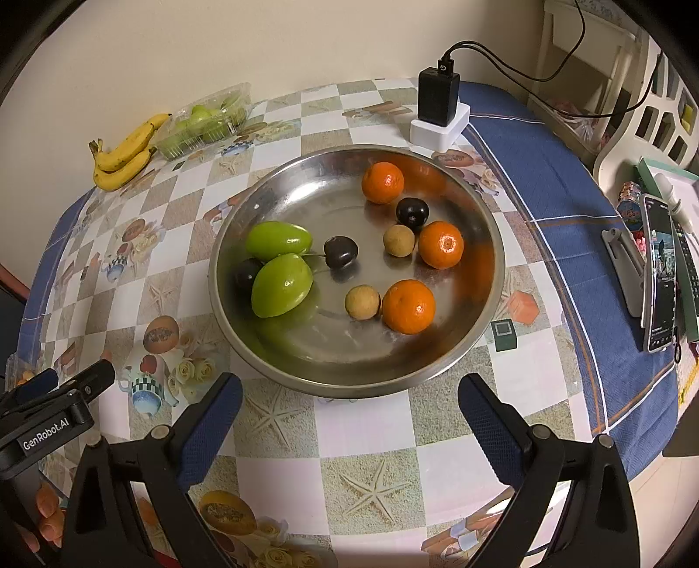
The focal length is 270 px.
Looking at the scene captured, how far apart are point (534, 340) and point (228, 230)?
0.894 ft

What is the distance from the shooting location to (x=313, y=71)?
1.165 ft

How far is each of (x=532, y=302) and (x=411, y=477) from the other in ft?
0.54

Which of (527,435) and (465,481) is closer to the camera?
(527,435)

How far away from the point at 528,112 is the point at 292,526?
65.6cm

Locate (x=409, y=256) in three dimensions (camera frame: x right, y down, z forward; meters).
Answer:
(0.050, -0.036, 0.216)

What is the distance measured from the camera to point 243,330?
0.18m

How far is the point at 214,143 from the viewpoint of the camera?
34.4 centimetres

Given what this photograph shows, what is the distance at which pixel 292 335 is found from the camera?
0.20m

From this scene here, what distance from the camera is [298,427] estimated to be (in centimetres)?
17.1

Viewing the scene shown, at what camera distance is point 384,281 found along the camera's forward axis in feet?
0.69

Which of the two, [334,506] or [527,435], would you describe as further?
[334,506]

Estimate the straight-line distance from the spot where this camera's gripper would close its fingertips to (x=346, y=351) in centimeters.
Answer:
6.1

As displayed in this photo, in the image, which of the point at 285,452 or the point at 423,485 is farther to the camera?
the point at 285,452

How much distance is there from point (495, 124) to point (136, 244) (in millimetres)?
542

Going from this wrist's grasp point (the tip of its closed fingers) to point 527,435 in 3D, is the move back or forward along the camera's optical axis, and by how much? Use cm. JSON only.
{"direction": "back", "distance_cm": 6.8}

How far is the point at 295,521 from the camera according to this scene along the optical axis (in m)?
0.14

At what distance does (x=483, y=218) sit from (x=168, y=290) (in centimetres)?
30.3

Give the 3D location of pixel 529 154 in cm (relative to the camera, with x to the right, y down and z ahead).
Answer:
(24.7, -19.9, 26.3)

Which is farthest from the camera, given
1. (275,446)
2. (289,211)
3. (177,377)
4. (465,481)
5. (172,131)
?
(172,131)

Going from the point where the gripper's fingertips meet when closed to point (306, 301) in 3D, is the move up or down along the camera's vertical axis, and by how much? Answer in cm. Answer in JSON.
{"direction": "up", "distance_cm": 3.5}

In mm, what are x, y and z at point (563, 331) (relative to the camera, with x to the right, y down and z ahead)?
(181, 26, 171)

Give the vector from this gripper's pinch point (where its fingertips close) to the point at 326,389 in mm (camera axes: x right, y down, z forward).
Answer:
(-14, 15, 19)

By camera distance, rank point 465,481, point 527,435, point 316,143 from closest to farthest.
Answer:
point 527,435 → point 465,481 → point 316,143

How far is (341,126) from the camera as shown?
0.31m

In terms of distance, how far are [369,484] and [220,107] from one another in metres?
0.57

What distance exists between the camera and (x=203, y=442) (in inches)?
2.76
